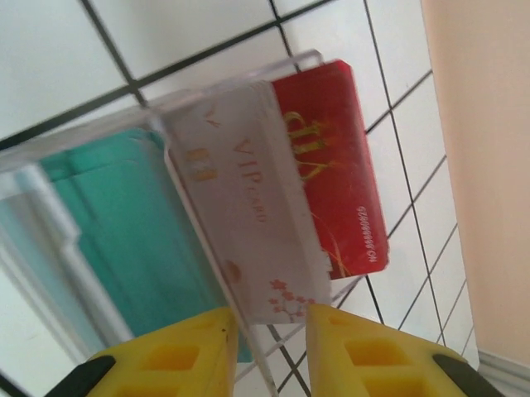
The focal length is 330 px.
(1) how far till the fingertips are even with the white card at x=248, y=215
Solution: about 1.3 inches
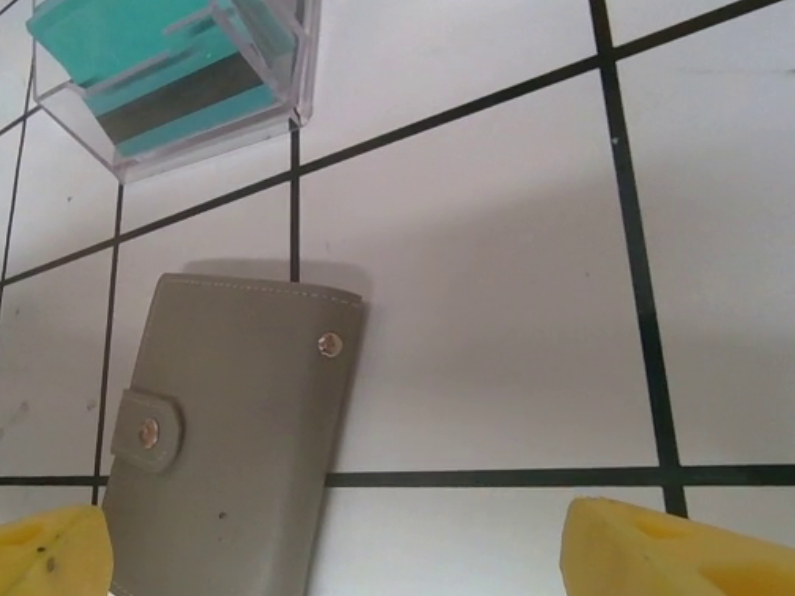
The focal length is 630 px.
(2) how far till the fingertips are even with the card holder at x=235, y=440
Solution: about 3.0 inches
